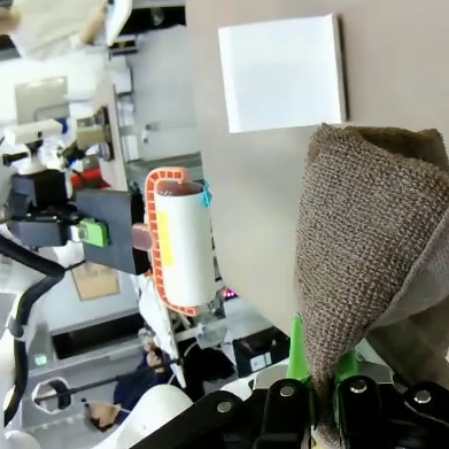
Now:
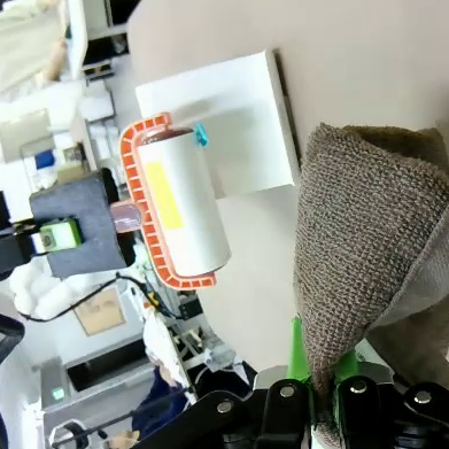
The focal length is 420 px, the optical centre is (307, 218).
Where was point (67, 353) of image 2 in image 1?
[55, 318]
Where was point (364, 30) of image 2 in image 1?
[414, 7]
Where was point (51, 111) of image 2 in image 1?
[70, 80]
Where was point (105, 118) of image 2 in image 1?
[122, 94]
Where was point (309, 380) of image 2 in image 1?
on the gripper
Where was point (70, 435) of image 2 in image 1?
[53, 393]
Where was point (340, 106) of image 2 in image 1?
[388, 62]
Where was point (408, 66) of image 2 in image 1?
[444, 34]
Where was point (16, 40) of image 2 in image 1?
[56, 0]
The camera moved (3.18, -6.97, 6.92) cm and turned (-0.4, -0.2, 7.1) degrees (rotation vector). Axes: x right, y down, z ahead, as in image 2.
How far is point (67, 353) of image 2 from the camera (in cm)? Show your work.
Match in image 1: (55, 318)
Lens distortion: too large to triangulate
Estimated depth ≈ 498.8 cm
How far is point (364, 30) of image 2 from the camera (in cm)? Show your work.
Match in image 1: (414, 7)
Lens distortion: too large to triangulate
Estimated depth ≈ 22.8 cm
